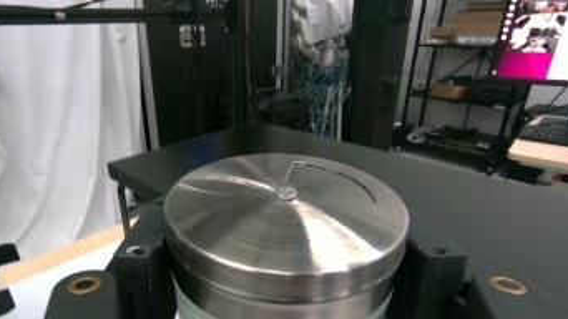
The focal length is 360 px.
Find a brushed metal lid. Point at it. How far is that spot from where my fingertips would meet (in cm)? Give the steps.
Where the fingertips would meet: pixel (267, 219), depth ≈ 11.2 cm
Brushed metal lid: pixel (286, 225), depth ≈ 7.4 cm
Forward = object depth − fingertip depth = 7.4 − 11.2 = -3.8 cm
Right of the fingertips ≈ 0.1 cm
Down from the fingertips ≈ -0.1 cm
Total distance = √(forward² + right² + down²) = √((-3.8)² + 0.1² + (-0.1)²) = 3.8 cm
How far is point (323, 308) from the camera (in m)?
0.07
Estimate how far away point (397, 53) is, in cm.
221.3
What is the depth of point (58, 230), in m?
1.71
